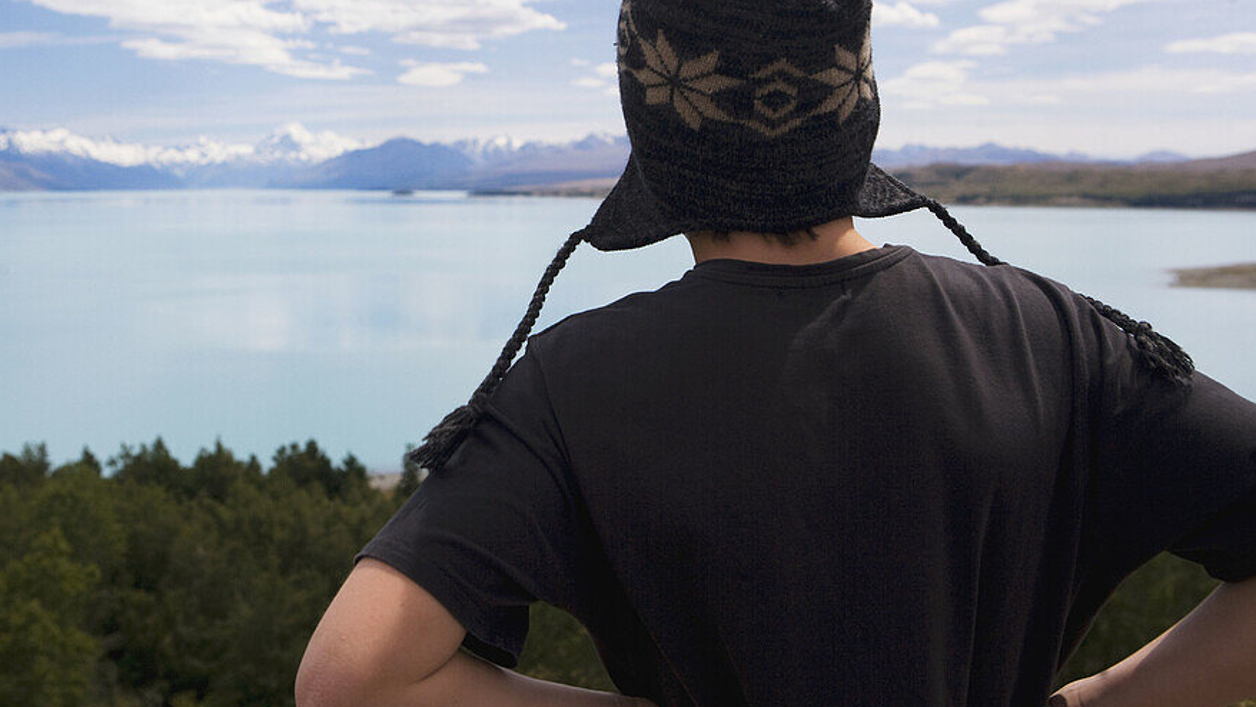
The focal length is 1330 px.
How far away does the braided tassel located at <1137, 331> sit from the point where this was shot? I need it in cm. 108.6
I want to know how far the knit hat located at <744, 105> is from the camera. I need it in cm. 104.8
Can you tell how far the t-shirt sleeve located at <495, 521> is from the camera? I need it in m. 0.973
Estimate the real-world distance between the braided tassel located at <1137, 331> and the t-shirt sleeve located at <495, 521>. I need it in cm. 55.4
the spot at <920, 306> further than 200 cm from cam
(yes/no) no
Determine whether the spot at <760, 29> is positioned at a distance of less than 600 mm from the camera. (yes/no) no
